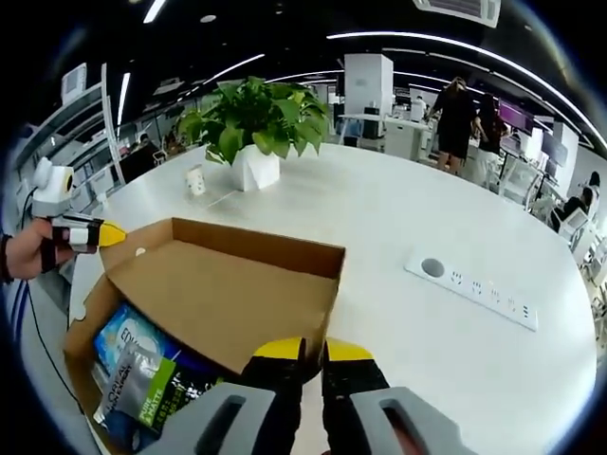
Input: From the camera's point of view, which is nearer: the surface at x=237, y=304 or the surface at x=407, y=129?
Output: Looks like the surface at x=237, y=304.
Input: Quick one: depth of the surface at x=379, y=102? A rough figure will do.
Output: 3.83m from the camera.
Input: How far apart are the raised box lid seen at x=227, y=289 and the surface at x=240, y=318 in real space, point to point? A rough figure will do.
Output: approx 0.05m
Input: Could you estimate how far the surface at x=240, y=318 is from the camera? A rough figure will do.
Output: Its depth is about 0.16m.
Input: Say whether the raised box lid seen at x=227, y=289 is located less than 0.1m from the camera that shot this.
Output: no
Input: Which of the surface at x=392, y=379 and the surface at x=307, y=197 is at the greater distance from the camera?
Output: That's the surface at x=307, y=197.
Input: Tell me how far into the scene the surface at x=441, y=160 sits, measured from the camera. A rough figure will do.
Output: Depth: 1.94m.
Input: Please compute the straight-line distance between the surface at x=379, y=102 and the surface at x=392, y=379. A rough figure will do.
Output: I'd say 5.40m.
